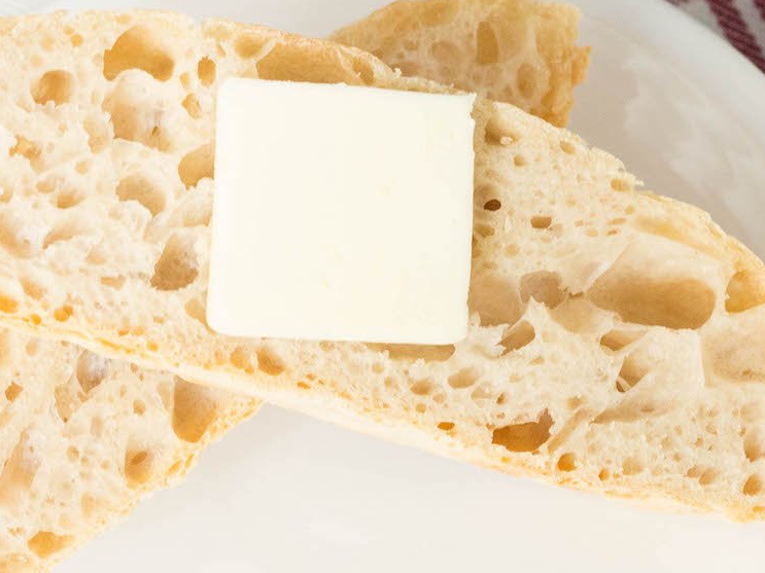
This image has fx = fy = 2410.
the surface at 224,73 depth value (cm) = 35.1
depth reading for the square pat of butter (cm) = 33.9
Euclidean the surface at 544,328–the square pat of butter at 342,213 (cm) = 3.6
the air hole in bread at 654,289 to the surface at 511,244 straight line (cm) = 2.3
the surface at 544,328 z distance from camera (cm) = 34.9
dist the surface at 224,73 to the surface at 688,266 (cm) = 7.3
